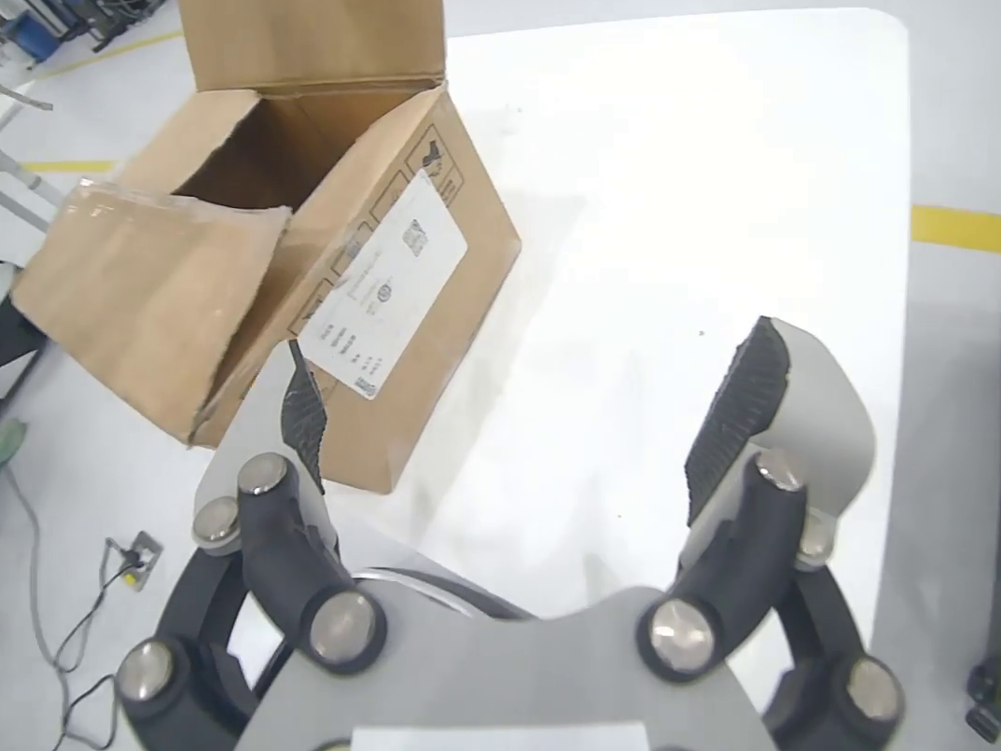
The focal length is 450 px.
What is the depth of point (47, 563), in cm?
115.7
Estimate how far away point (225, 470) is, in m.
0.085
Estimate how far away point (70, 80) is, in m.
3.570
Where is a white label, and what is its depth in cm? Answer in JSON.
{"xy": [363, 326], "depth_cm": 25.9}
